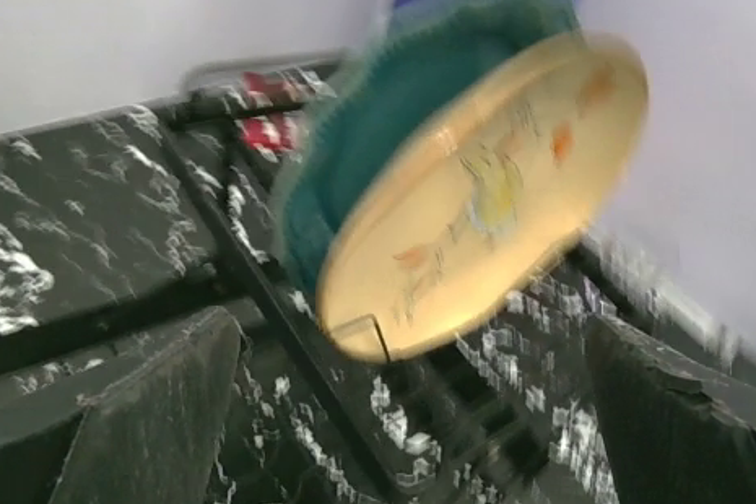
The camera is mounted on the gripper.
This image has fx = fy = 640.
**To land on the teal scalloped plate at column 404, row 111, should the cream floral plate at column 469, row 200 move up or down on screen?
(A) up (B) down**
(A) up

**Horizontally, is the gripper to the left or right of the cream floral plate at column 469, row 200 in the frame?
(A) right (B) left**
(B) left

